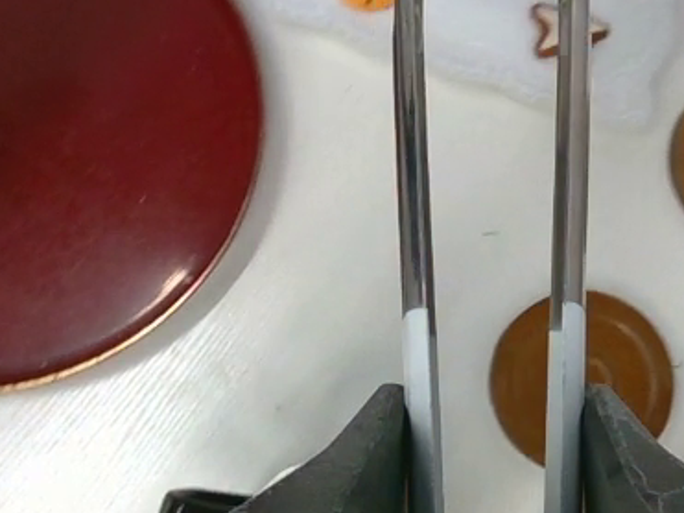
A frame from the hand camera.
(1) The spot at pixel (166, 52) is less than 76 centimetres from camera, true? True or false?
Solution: True.
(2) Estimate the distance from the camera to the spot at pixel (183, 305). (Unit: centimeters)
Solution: About 47.1 centimetres.
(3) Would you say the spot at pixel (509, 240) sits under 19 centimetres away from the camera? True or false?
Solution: False.
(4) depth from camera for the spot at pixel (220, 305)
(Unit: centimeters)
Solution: About 47.5 centimetres.
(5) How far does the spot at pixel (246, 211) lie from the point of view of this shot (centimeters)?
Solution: About 48.4 centimetres.
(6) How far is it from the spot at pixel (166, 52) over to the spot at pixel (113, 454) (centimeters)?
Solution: About 23.2 centimetres.
